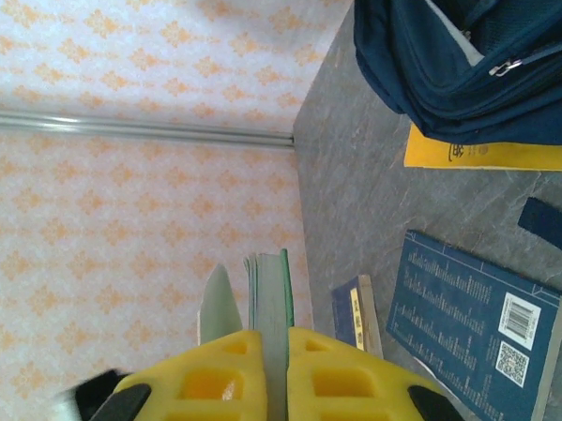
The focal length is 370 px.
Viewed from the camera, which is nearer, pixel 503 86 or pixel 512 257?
pixel 503 86

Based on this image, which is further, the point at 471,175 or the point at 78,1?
the point at 78,1

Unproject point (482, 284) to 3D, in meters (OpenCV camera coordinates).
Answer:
(0.173, 0.063, 0.314)

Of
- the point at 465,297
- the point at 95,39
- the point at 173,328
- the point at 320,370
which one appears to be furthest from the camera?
the point at 173,328

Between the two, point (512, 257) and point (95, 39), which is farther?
point (95, 39)

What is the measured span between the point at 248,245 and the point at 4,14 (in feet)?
2.026

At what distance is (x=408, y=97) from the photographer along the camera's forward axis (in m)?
0.318

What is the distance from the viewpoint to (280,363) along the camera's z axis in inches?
3.21

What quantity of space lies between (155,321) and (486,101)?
0.714m

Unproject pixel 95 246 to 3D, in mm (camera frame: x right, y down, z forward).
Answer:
(-398, 76, 779)

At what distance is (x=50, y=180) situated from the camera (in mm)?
803

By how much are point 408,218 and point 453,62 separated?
0.214 metres

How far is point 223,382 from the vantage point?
0.072 meters

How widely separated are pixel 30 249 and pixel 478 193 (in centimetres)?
81.3

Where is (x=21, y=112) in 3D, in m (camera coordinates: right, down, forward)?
(-0.586, -0.220, 0.812)

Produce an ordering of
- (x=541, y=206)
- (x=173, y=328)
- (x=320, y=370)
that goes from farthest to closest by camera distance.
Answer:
(x=173, y=328) > (x=541, y=206) > (x=320, y=370)

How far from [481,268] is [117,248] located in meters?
0.708

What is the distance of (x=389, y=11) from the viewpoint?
34.5 cm

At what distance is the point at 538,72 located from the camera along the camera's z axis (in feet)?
0.699

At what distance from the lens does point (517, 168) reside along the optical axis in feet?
0.913

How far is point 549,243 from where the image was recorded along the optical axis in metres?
0.267

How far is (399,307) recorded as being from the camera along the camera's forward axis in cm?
42.5

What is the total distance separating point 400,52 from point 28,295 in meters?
0.782
